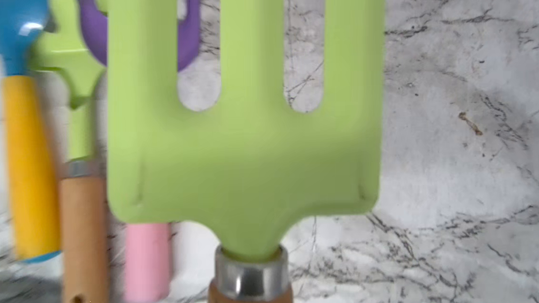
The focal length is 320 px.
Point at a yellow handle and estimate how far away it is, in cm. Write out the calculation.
Location: (32, 171)
Edges: (25, 75), (38, 258)
Size in the image = sqrt((38 - 25)**2 + (258 - 75)**2) = 183 px
True size ~ 10.1 cm
Distance from the camera = focal length * true size / size in the image = 320 * 10.1 / 183 = 17.7 cm
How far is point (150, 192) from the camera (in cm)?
7.0
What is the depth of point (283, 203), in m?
0.069
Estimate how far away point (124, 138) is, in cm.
7.1
